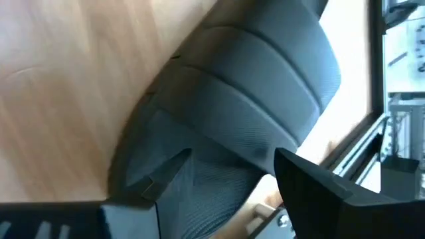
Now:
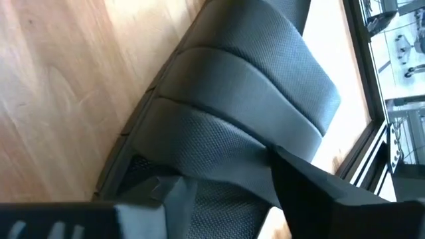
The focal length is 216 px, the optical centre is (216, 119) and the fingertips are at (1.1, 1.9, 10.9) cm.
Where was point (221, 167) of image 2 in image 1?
[226, 133]
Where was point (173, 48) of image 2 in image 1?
[198, 23]
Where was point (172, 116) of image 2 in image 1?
[194, 84]
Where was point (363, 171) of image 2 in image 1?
[353, 157]
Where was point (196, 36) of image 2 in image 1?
[222, 16]
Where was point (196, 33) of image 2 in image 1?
[221, 13]
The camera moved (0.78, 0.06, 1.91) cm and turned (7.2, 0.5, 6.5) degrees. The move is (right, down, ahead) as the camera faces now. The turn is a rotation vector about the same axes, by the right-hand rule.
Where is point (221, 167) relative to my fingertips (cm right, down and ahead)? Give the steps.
In image 1: (226, 133)
Lens distortion: small
Without the rotation = (226, 133) rotated by (-7.2, -0.5, -6.5) degrees = (227, 159)
Disparity in y = 159 - 167 = -8 px, too small to triangulate
Estimated depth: about 9.8 cm
Right of the camera = (x - centre x) * depth / focal length = (221 - 216) * 9.8 / 216 = 0.2 cm
Down from the camera = (y - centre y) * depth / focal length = (167 - 119) * 9.8 / 216 = 2.2 cm
From the fingertips = (right, down, depth) - fingertips = (0.2, 2.2, 9.8) - (1.1, 1.9, 10.9) = (-0.9, 0.3, -1.1) cm
Between the fingers? yes
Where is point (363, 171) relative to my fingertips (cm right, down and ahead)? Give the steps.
In image 1: (353, 157)
Lens distortion: small
Without the rotation = (353, 157) rotated by (-7.2, -0.5, -6.5) degrees = (359, 169)
Disparity in x = 359 - 363 = -4 px, too small to triangulate
Estimated depth: about 28.6 cm
Right of the camera: about 19.7 cm
Down from the camera: about 7.0 cm
From the fingertips = (right, down, depth) - fingertips = (19.7, 7.0, 28.6) - (1.1, 1.9, 10.9) = (18.6, 5.1, 17.7) cm
Between the fingers? no
